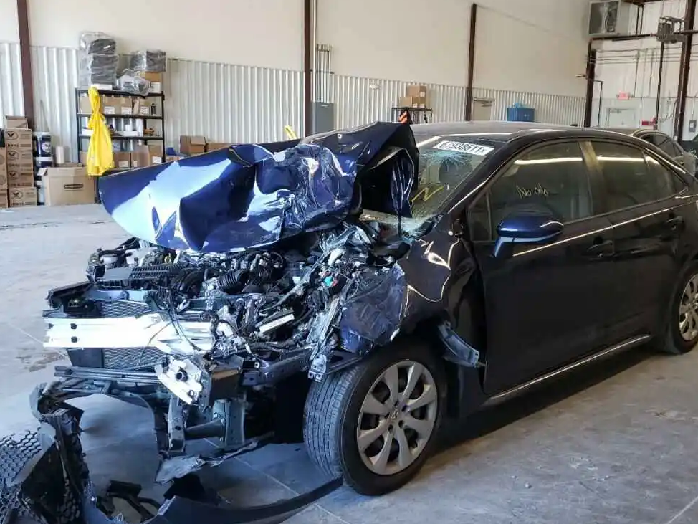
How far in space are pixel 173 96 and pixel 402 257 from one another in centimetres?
1152

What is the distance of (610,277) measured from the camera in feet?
12.0

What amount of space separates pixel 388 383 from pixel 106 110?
10.6m

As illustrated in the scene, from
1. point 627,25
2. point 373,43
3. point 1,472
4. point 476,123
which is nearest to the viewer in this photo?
point 1,472

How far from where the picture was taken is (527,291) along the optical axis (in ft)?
10.4

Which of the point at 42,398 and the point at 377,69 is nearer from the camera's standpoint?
the point at 42,398

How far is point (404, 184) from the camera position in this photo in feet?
9.82

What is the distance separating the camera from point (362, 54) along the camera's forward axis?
15.8 m

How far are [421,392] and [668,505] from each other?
3.60 feet

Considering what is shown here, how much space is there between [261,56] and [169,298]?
40.1 feet

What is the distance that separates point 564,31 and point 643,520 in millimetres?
20069

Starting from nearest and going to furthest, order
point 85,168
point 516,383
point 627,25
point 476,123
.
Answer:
point 516,383
point 476,123
point 85,168
point 627,25

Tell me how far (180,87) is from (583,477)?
469 inches

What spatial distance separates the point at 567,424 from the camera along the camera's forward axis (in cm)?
357

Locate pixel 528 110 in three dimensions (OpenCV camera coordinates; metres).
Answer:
(4.77, -4.02, 18.74)

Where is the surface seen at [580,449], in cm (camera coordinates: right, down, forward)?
(109, 88, 329)

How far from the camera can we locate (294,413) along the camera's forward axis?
284 cm

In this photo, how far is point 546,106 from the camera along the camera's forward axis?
20.7 metres

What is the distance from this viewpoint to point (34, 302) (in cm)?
577

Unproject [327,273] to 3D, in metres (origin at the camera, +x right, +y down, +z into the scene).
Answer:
(-0.08, 0.05, 2.83)

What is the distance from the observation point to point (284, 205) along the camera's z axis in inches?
119

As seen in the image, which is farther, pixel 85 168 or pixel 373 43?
pixel 373 43

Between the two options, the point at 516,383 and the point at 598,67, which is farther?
the point at 598,67
